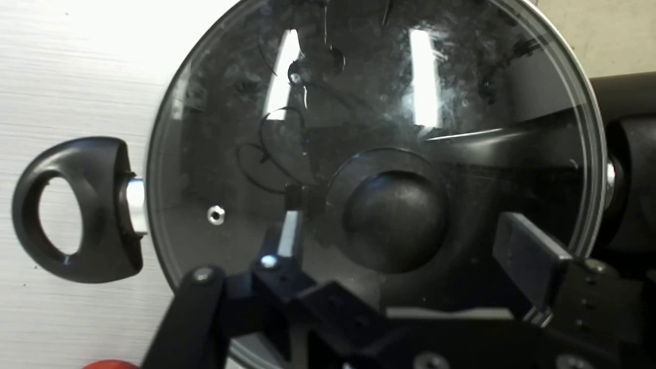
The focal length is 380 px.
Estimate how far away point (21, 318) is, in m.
0.33
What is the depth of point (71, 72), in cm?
29.3
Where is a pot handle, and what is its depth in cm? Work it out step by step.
Pixel: (99, 220)
Edges: (64, 142), (85, 282)
Span in the image = sqrt((85 - 64)^2 + (282 - 142)^2) = 142 px
Real span: about 7.8 cm
Depth = focal length * real span / span in the image = 380 * 7.8 / 142 = 20.9 cm
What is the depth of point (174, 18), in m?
0.29
